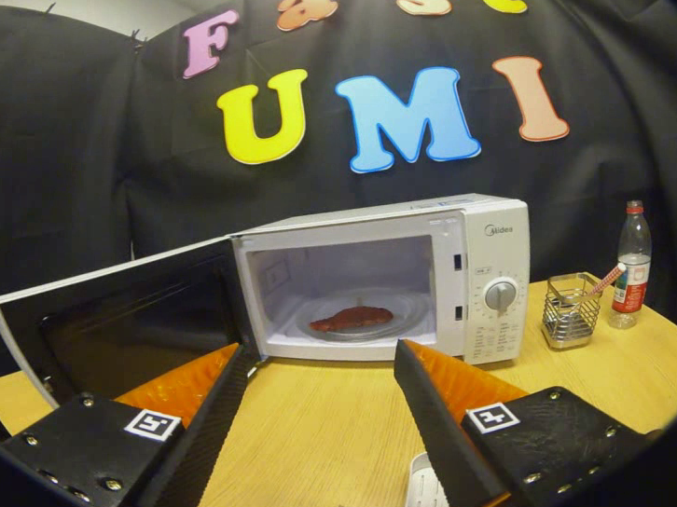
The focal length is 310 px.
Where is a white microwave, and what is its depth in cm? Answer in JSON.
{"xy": [411, 269], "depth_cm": 57.6}
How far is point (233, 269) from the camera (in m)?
0.38
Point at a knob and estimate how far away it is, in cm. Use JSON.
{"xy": [503, 291], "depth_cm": 27.4}
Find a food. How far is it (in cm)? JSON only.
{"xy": [358, 316], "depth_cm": 46.3}
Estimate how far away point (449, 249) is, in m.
0.29
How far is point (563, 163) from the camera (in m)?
0.55
